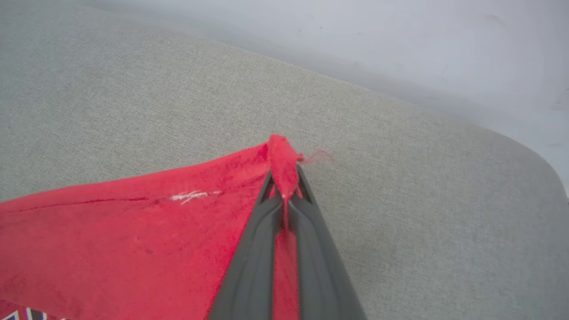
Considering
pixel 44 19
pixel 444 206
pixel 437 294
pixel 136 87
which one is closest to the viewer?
pixel 437 294

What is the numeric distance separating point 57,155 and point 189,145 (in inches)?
6.31

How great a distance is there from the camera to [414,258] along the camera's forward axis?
232mm

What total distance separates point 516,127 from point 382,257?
1.485ft

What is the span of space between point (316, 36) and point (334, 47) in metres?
0.040

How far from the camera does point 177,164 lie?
254mm

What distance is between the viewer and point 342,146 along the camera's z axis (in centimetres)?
27.6

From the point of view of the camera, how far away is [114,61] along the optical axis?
0.311 m

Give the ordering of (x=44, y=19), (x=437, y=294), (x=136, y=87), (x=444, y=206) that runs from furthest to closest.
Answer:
(x=44, y=19)
(x=136, y=87)
(x=444, y=206)
(x=437, y=294)

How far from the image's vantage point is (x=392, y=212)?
247 mm

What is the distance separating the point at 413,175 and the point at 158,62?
1.248ft

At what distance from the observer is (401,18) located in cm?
33.2

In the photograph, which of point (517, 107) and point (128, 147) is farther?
point (517, 107)

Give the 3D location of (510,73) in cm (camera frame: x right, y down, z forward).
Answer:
(37.1, -13.9, 33.9)

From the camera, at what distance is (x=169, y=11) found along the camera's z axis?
1.570ft

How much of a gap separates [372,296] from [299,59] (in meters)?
0.441

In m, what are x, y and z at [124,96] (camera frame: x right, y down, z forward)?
(-0.211, -0.081, 0.285)

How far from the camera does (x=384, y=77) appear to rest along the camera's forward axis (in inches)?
17.39

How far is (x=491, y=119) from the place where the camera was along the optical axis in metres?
0.433

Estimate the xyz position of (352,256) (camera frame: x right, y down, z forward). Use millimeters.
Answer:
(73, 104, 229)

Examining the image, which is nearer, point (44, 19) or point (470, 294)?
point (470, 294)

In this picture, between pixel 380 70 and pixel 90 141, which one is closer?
pixel 90 141

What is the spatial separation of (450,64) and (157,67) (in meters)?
0.473
